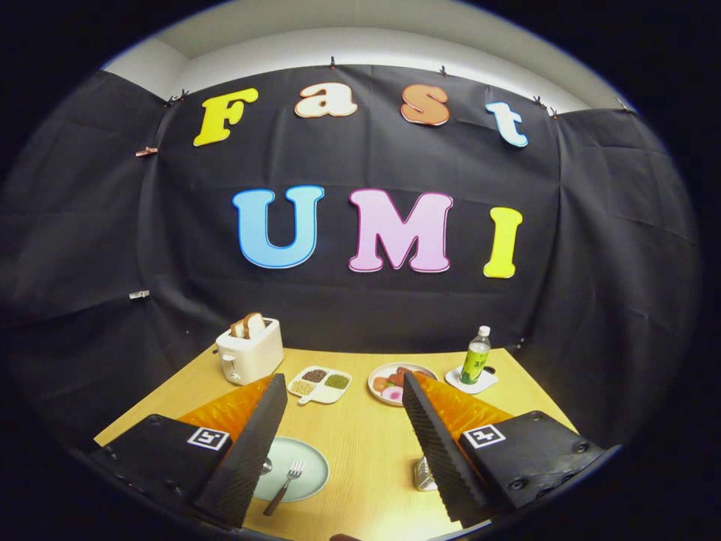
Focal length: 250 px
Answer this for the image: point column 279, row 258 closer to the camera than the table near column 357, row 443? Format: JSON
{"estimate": false}

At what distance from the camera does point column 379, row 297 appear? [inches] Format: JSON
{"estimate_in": 35.0}

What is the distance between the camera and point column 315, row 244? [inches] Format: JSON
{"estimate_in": 33.3}

